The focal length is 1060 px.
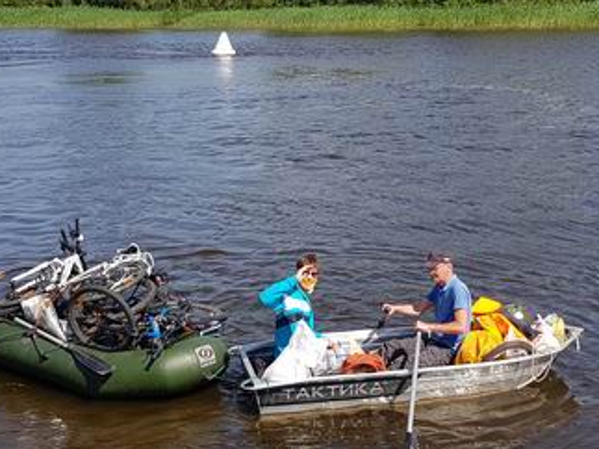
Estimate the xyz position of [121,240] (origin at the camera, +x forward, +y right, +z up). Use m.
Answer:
(18.53, -3.08, -0.25)

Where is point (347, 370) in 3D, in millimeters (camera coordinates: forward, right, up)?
(11402, 518, -1529)

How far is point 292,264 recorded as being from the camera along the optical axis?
1665 cm

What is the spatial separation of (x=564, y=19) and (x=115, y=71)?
3117cm

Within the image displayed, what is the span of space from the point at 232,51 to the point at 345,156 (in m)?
35.8

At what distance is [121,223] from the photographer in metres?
19.8

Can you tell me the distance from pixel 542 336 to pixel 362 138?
56.4ft

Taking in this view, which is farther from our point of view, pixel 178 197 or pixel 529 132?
pixel 529 132

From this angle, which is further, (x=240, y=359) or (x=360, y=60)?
(x=360, y=60)

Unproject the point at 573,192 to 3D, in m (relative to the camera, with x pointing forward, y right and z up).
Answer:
(21.23, 5.55, 0.66)

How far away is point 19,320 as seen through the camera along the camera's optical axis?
12.4 metres

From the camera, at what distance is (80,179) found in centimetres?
2416

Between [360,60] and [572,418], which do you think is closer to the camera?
[572,418]

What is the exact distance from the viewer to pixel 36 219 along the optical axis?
20.1 m

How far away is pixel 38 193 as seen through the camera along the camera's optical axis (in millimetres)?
22582

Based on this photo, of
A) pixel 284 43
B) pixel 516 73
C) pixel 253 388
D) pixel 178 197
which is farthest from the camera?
pixel 284 43

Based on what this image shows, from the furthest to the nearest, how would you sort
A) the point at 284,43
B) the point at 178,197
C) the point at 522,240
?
the point at 284,43, the point at 178,197, the point at 522,240

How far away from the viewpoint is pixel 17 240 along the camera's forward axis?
18.5 m

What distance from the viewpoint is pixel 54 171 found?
2509 centimetres

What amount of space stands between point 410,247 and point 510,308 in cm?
504

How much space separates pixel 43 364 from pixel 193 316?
2698 millimetres

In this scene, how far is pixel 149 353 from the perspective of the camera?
11.5 m

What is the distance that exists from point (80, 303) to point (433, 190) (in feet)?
36.3
